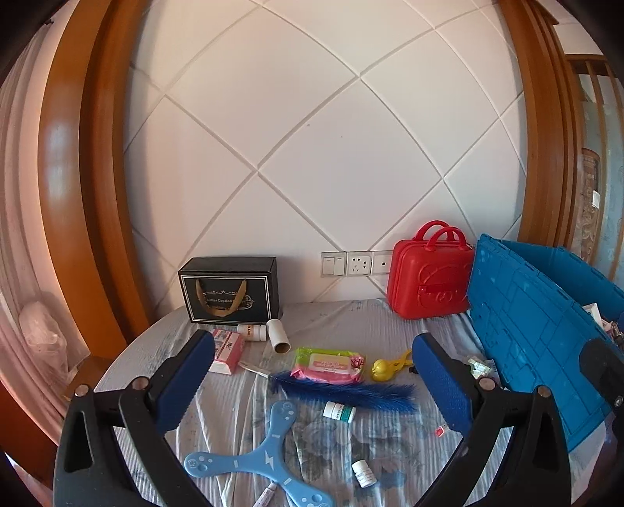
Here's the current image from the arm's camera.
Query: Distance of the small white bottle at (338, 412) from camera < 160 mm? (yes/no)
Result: No
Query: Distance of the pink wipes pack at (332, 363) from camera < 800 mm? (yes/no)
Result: Yes
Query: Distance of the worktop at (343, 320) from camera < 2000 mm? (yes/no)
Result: Yes
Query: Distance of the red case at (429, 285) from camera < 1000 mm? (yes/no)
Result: Yes
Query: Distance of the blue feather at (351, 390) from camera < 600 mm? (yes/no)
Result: Yes
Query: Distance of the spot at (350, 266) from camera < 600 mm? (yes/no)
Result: No
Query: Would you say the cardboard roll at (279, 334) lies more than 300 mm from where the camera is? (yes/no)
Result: Yes
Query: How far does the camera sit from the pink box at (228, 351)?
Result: 523 mm
